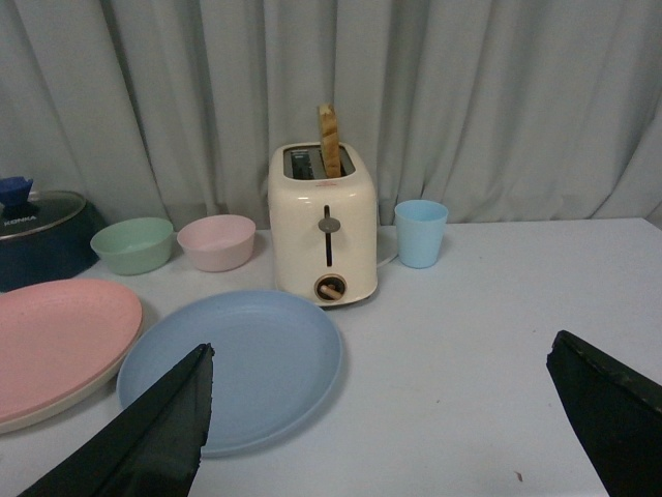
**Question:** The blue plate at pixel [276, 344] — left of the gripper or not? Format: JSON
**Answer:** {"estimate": true}

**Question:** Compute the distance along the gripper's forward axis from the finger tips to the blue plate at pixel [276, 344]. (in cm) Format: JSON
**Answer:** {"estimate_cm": 28.4}

